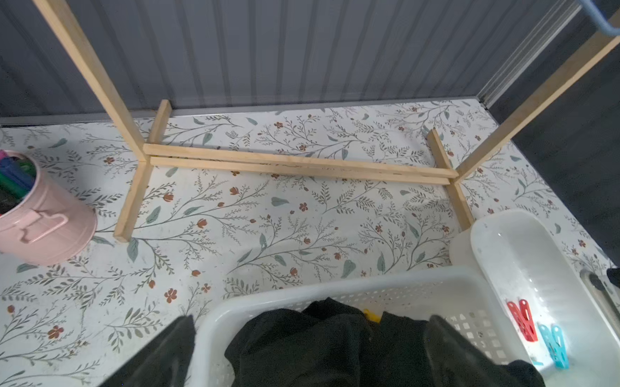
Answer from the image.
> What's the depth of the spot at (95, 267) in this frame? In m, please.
It's 0.323 m away.
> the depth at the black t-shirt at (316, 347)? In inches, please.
Around 7.8 in.
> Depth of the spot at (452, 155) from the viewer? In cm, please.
It's roughly 57.2 cm from the lens.
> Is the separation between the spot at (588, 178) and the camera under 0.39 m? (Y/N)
N
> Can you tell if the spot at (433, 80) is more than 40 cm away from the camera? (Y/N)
Y
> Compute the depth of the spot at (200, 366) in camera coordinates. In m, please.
Roughly 0.212 m from the viewpoint.
